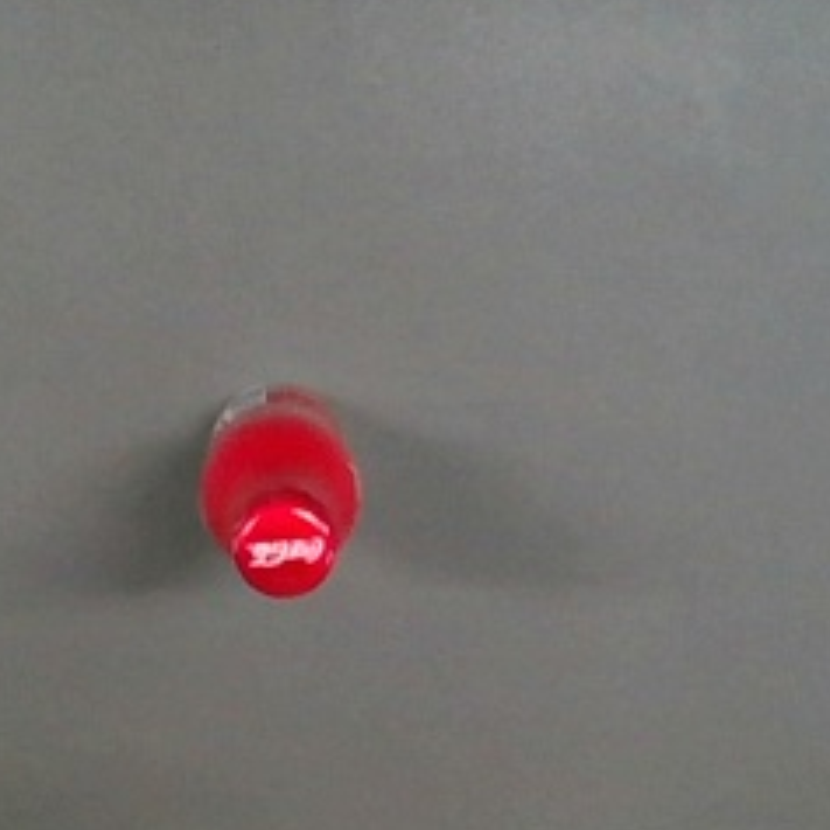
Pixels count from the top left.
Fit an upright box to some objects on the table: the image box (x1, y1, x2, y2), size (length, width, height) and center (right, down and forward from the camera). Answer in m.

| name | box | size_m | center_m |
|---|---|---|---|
| red bottle | [200, 385, 361, 599] | [0.047, 0.041, 0.191] | [-0.048, 0.014, 0.458] |

